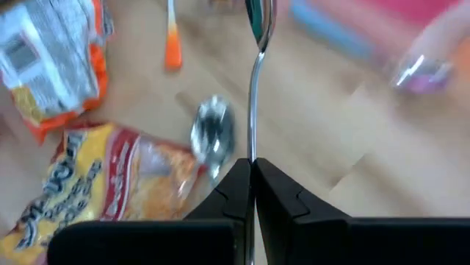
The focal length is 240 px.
What is the direct line distance between the metal spoon located at [213, 138] and the noodle packet located at [123, 174]?
A. 23 mm
B. 34 mm
C. 72 mm
D. 49 mm
-> C. 72 mm
How broad is the metal spoon located at [213, 138]?
A. 77 mm
B. 36 mm
-> B. 36 mm
The metal spoon located at [213, 138] — real length?
A. 120 mm
B. 41 mm
C. 70 mm
D. 24 mm
-> C. 70 mm
